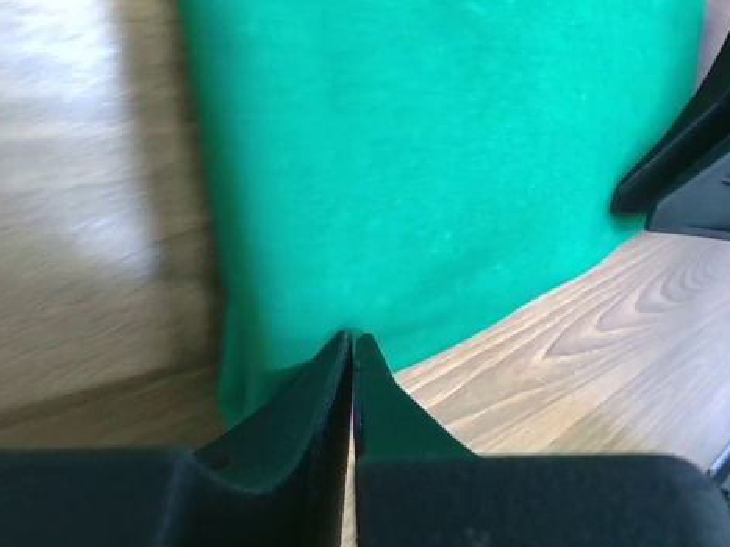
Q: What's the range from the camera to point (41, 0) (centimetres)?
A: Approximately 9.6 centimetres.
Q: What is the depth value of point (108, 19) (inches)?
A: Approximately 4.1 inches.
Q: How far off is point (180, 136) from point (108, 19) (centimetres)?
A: Approximately 2.3 centimetres.
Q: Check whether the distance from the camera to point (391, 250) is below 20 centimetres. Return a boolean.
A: True
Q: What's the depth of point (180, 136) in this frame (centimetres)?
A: Approximately 11.7 centimetres.
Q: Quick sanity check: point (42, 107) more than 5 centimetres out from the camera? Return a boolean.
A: True
